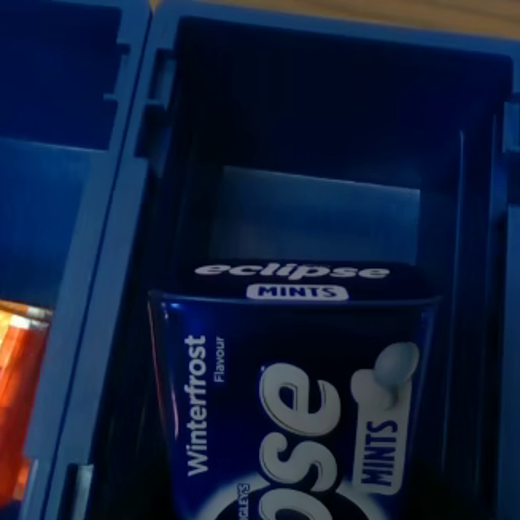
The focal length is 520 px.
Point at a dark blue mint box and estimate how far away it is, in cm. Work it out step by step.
Pixel: (294, 430)
Edges: (162, 417), (415, 415)
Size in pixels = sqrt((415 - 162)**2 + (417 - 415)**2) = 253 px
True size ~ 3.2 cm
Distance from the camera = focal length * true size / size in pixels = 520 * 3.2 / 253 = 6.6 cm
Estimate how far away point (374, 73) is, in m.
0.143
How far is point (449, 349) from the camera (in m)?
0.150
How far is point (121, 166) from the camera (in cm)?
12.1
